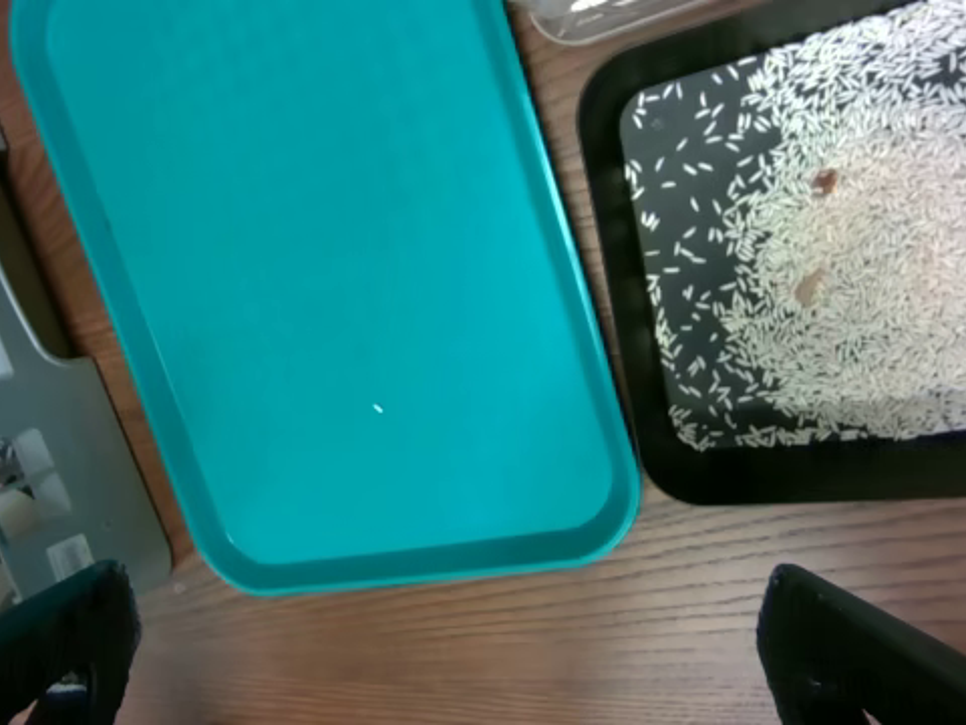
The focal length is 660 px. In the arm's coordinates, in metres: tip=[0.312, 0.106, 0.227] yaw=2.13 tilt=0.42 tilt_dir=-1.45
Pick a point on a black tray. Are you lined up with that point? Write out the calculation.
Black tray: at (958, 464)
Where the gripper would land: (636, 320)
Error right in the image ≈ 0.130 m
Error up in the image ≈ -0.047 m
Image right, in the arm's axes = (cos(yaw), sin(yaw)) = (cos(2.13), sin(2.13)) = (-0.531, 0.848)
Image up, in the arm's axes = (-sin(yaw), cos(yaw)) = (-0.848, -0.531)
Move = error right × image right + error up × image up = 0.130 × (-0.531, 0.848) + (-0.047) × (-0.848, -0.531) = (-0.029, 0.135) m
Target = tip + move = (0.312, 0.106) + (-0.029, 0.135) = (0.283, 0.241) m
Length of the move = √((-0.029)² + 0.135²) = 0.138 m
Lined up (within 0.02 m)? 0.138 ≥ 0.02, so no
